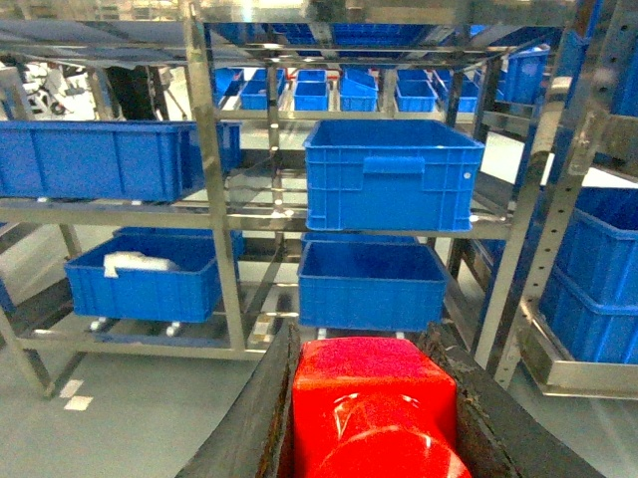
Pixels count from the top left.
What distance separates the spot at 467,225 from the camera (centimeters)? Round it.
About 75 cm.

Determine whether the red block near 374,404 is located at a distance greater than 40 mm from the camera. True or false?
True.

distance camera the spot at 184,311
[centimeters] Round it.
About 118 cm.

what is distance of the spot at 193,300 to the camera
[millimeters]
About 1160 mm.

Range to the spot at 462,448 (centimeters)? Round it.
About 7 cm.

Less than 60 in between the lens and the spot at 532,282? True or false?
True.

